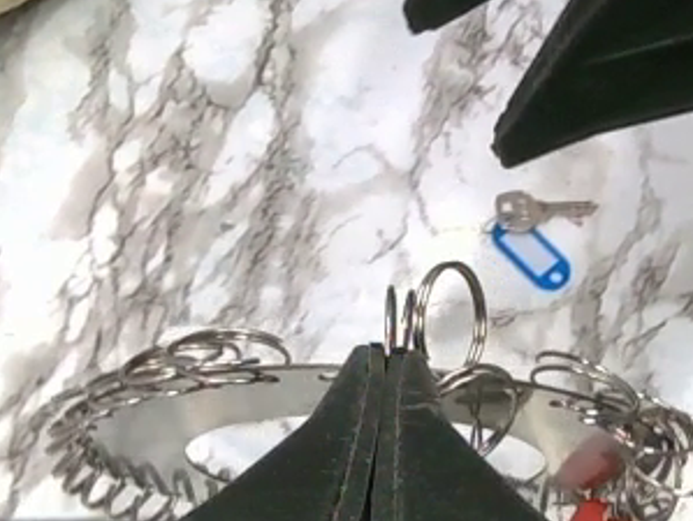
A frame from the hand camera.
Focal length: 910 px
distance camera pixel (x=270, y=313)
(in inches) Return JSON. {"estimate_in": 18.1}
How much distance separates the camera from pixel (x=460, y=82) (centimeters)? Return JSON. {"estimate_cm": 51.0}
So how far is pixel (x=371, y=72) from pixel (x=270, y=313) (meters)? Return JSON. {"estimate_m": 0.154}
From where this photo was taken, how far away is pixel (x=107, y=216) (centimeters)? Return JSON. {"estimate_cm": 48.9}
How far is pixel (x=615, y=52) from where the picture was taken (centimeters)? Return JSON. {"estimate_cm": 24.2}
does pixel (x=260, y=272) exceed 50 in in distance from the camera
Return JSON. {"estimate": false}
